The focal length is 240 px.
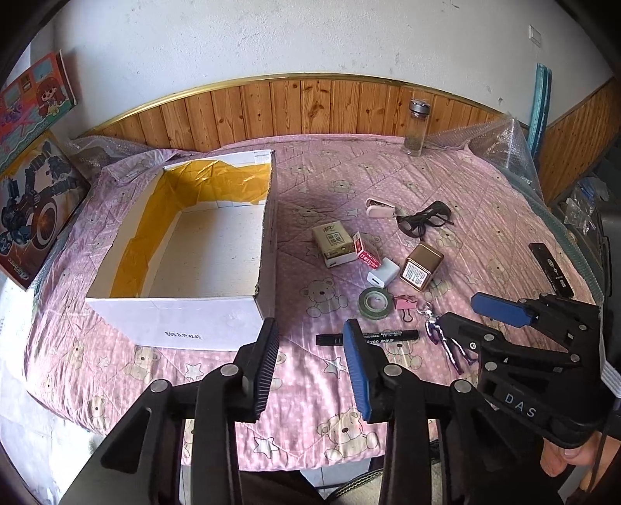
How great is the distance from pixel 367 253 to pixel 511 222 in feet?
1.581

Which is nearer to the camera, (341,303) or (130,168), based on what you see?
(341,303)

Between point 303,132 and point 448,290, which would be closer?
point 448,290

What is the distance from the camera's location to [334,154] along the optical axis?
0.636m

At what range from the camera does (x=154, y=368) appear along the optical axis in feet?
0.827

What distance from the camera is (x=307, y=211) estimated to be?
45.9 cm

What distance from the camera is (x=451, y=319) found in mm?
152

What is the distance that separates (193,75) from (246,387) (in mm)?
810

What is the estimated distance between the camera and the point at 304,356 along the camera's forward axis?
27.8 cm

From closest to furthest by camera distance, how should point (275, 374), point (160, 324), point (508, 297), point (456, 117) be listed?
point (160, 324), point (275, 374), point (508, 297), point (456, 117)

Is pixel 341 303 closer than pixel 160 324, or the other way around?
pixel 160 324

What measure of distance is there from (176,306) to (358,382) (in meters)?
0.182

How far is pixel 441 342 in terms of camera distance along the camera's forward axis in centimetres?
27.9

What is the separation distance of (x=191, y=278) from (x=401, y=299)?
32.4 cm

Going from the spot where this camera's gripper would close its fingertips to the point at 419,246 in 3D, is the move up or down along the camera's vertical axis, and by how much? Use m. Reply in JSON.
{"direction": "up", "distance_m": 0.060}

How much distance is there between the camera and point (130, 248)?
29.0 centimetres

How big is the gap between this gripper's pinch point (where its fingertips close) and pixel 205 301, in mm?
108

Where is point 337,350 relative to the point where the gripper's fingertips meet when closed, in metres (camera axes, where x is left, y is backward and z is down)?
(-0.034, -0.151, 0.074)

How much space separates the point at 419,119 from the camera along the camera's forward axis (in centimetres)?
57.8

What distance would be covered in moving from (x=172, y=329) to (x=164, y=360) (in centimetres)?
7.8

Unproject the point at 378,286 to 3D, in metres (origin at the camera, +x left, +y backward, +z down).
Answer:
(-0.099, -0.339, 0.033)

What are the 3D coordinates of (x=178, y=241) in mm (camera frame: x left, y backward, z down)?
(252, -406, -43)

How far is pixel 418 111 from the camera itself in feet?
1.820

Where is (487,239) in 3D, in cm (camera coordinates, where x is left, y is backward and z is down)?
(-38.6, -41.4, -5.3)

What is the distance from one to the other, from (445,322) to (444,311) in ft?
0.607

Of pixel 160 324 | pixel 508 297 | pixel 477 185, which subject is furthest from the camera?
pixel 477 185

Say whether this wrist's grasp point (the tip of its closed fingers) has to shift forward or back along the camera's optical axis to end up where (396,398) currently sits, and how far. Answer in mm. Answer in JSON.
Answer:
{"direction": "back", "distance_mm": 68}
